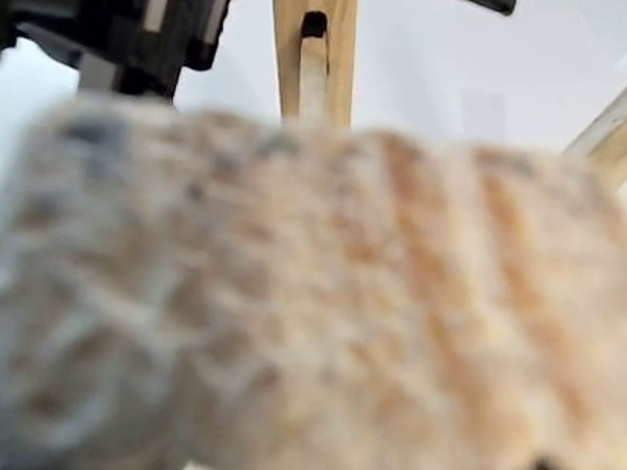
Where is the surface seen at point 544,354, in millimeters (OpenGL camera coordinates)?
(24, -12, -48)

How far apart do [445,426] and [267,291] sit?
2.3 centimetres

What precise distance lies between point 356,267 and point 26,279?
0.033 meters

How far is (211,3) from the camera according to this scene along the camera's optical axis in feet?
0.458

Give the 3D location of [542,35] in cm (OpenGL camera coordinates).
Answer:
(21.0, 18.3, -43.4)

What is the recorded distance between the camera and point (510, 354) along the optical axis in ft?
0.156

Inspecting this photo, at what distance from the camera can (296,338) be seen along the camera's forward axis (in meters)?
0.046

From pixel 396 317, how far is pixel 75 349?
0.106 ft

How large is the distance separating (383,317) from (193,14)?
118mm

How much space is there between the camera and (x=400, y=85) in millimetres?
366

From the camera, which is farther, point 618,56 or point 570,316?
point 618,56

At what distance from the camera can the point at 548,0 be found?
465 mm

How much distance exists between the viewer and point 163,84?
0.409 ft

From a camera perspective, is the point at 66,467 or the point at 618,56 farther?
the point at 618,56

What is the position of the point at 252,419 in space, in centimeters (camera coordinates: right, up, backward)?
(-0.6, -1.8, -4.4)

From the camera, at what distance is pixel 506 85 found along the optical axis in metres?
0.390

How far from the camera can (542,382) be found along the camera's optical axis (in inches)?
1.87

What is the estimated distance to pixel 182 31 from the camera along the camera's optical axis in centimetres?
12.7

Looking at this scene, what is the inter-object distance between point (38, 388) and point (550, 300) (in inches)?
2.08
